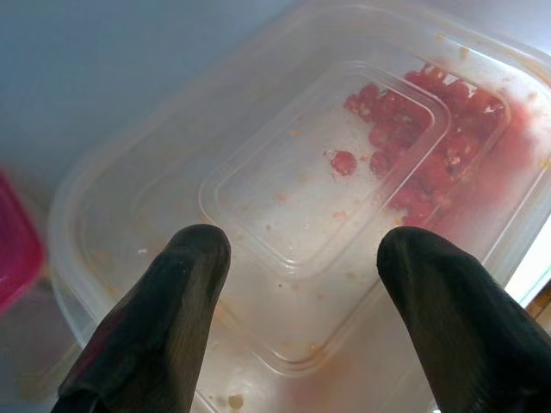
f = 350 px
> Which has more distance from the camera: the point at <151, 268> or the point at <203, 199>?
point at <203, 199>
> Guess how far the point at <279, 157> is from the lens. [millimeters] Digits only.
199
> How far back from the lens is the point at <341, 181>, in millimeters? Digits only.
188
> From where this photo was taken, how far away is the point at <460, 206>, in millimeters? Digits only.
171
